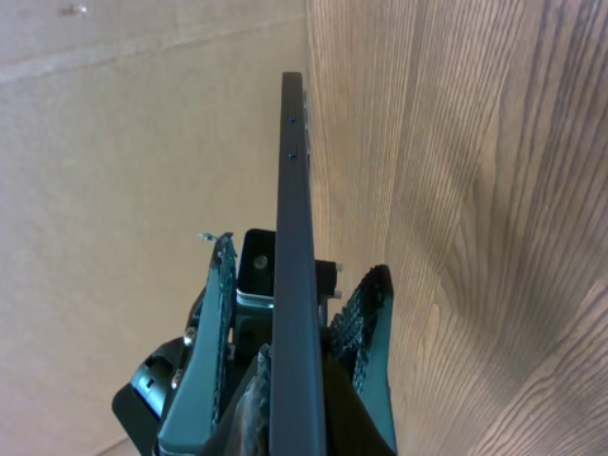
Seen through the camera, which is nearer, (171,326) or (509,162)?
(509,162)

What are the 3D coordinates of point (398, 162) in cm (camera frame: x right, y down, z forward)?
(10.0, -6.9, 43.5)

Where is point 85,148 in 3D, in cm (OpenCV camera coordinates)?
(-22.1, -8.0, 41.8)

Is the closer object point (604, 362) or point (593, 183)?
point (593, 183)

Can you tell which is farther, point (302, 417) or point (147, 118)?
point (147, 118)

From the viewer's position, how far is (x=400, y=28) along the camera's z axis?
0.354 m

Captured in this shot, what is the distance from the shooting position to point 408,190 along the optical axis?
0.440 meters

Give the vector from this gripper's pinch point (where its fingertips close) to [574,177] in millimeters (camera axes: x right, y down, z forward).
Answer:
(186, -69, 184)

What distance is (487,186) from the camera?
34.6 cm

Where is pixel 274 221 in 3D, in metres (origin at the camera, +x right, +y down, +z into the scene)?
(-0.045, -0.011, 0.630)

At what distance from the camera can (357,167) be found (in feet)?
1.654

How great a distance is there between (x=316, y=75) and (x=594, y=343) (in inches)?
15.51

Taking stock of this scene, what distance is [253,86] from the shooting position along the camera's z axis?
0.480 meters

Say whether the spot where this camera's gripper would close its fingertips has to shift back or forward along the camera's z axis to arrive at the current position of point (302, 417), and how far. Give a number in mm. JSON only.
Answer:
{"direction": "back", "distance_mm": 29}

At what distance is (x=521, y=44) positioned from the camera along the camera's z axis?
0.890 feet

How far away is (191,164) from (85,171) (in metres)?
0.115

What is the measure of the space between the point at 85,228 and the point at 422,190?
0.375 metres

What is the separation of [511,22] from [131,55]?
1.074ft

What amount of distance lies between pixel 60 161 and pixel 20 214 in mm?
70

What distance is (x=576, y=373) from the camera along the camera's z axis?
34.7 cm

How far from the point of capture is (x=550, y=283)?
1.089 ft

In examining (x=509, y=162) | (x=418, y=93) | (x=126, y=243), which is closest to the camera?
(x=509, y=162)

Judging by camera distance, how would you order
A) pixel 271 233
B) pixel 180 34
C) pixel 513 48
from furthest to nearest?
pixel 180 34 → pixel 513 48 → pixel 271 233

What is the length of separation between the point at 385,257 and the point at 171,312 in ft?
1.080

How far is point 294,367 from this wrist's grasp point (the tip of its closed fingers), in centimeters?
2.3

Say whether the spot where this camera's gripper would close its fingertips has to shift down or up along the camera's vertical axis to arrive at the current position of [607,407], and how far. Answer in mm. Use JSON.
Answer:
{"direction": "down", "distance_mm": 115}

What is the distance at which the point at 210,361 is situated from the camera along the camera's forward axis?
0.144 meters
